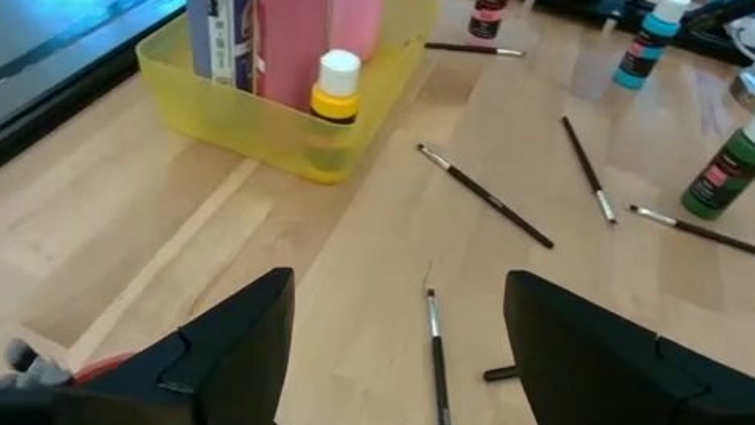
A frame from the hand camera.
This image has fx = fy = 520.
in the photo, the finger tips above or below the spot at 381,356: above
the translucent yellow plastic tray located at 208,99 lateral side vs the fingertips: left
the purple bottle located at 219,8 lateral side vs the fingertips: left
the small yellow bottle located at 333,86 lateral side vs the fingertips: left
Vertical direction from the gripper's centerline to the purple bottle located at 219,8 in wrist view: up
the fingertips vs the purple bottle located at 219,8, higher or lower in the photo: lower
